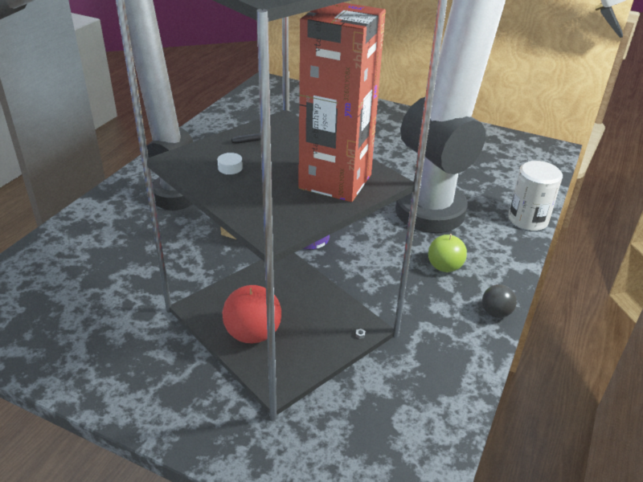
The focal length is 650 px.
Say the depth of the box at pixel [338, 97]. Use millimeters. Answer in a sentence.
It's about 699 mm away.

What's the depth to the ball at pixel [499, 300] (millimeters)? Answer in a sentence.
That's 978 mm.

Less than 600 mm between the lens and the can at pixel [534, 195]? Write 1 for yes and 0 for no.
0

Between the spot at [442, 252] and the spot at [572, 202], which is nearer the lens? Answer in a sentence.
Pretty sure it's the spot at [442, 252].

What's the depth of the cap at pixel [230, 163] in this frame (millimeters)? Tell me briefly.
About 809 mm.

